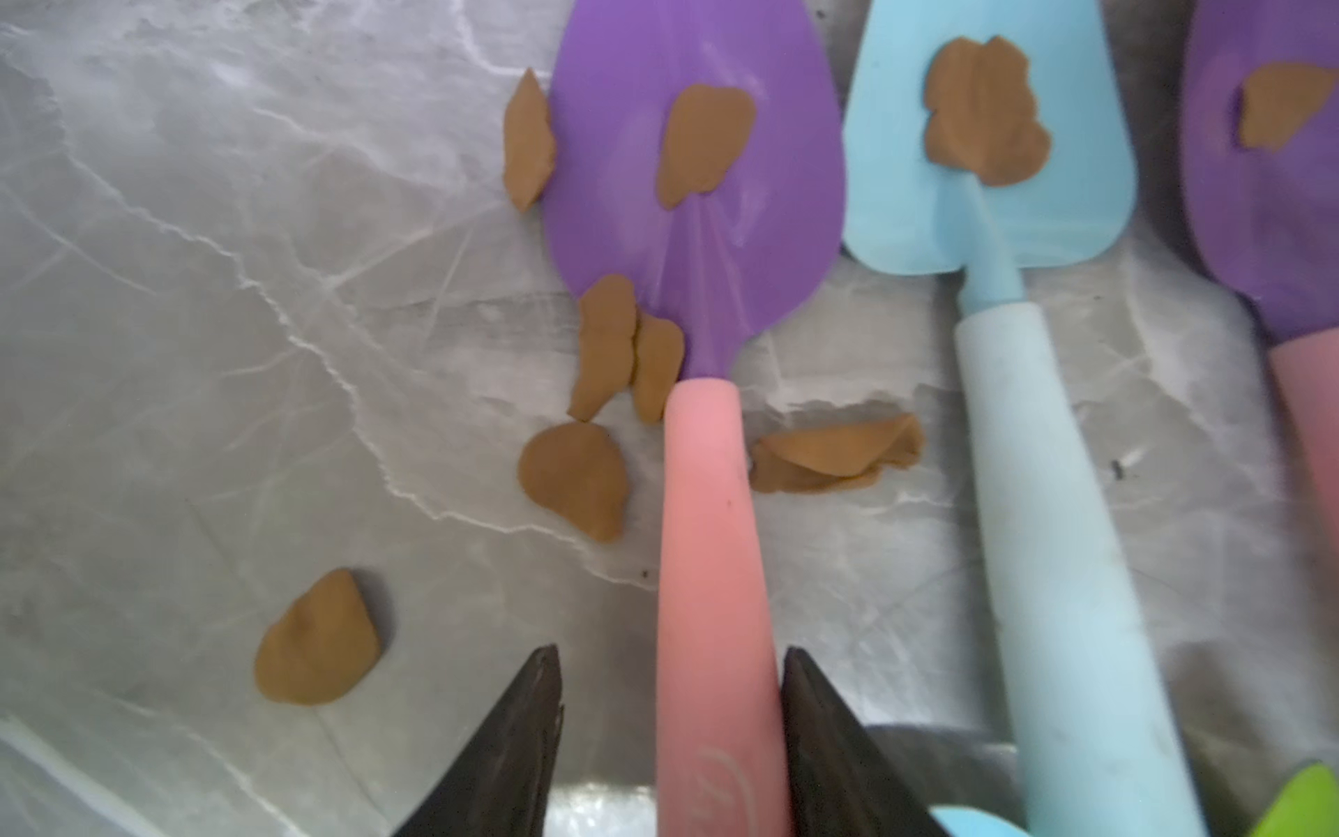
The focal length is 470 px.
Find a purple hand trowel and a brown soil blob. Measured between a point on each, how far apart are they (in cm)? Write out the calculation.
Purple hand trowel: pixel (722, 263), depth ≈ 11.4 cm
Brown soil blob: pixel (987, 134), depth ≈ 11.6 cm
Difference across the image ≈ 7.3 cm
Depth difference = 11.6 - 11.4 = 0.2 cm
Straight-line distance = √(difference across the image² + depth difference²) = √(7.3² + 0.2²) = 7.3 cm
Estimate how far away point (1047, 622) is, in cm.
8.9
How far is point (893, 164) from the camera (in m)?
0.115
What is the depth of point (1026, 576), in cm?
9.3
